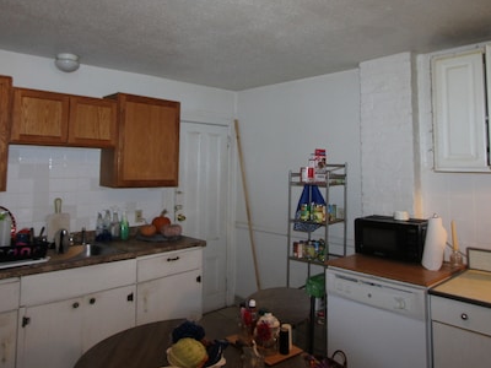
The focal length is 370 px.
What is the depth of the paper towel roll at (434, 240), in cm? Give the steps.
Edges: (439, 216), (430, 271)
Real size: about 35.1 cm
Size in the image = sqrt((439 - 430)^2 + (271 - 216)^2) = 56 px
Distance from the camera = focal length * real size / size in the image = 370 * 35.1 / 56 = 231.9 cm
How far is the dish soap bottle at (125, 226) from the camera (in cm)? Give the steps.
Edges: (124, 213), (124, 240)
Real size: about 23.0 cm
Size in the image = 240 - 213 = 27 px
Distance from the camera = focal length * real size / size in the image = 370 * 23.0 / 27 = 315.2 cm
